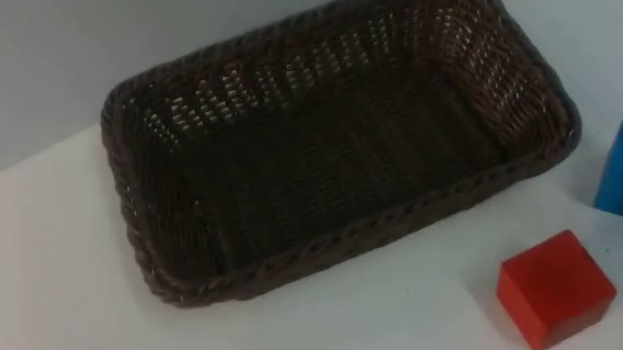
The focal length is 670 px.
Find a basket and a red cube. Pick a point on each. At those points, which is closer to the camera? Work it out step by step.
Basket: pixel (274, 154), depth ≈ 51.0 cm
Red cube: pixel (554, 291), depth ≈ 40.0 cm
Comparison: 40.0 < 51.0
Closer: red cube
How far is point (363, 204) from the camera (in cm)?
48.0
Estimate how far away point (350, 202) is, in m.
0.482
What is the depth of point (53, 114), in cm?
53.2
